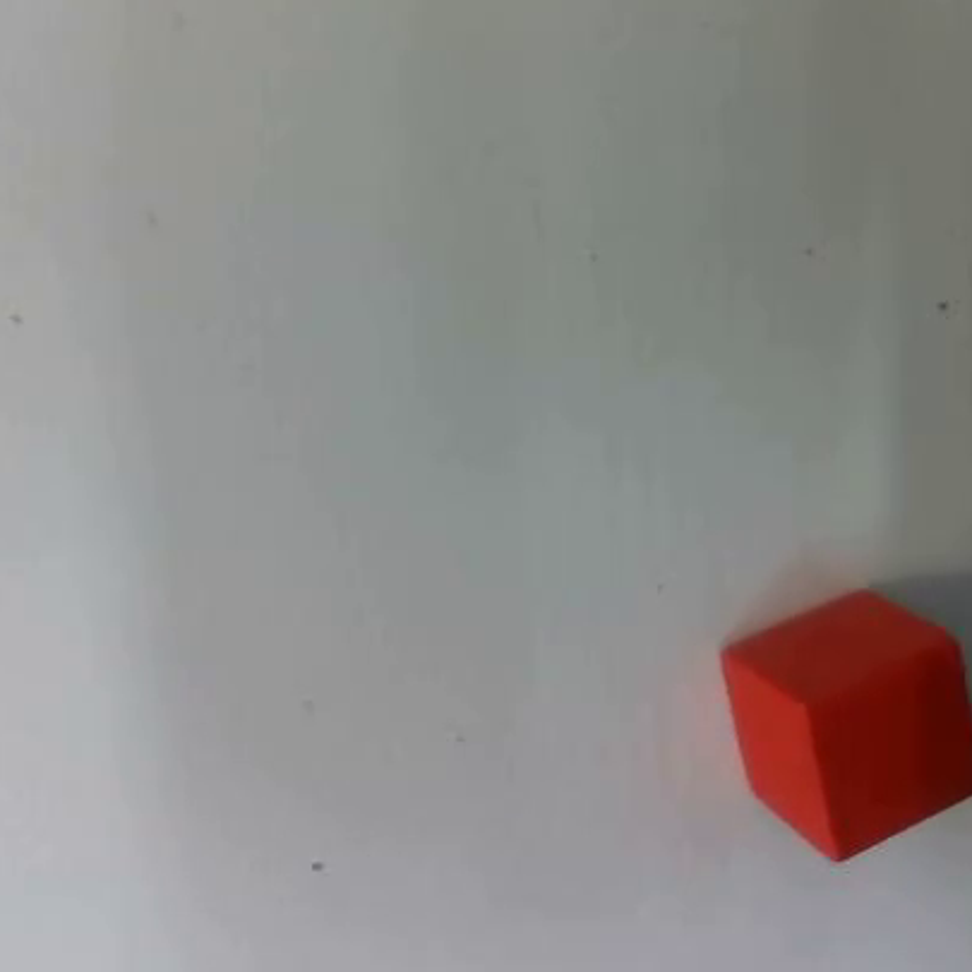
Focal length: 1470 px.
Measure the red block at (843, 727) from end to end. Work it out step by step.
Physical size: about 4.1 cm
Edge pixels: (745, 770), (963, 676)
Size in pixels = sqrt((963 - 745)^2 + (770 - 676)^2) = 237 px
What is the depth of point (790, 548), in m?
0.252
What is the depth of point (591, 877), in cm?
24.6
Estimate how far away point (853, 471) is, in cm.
25.5
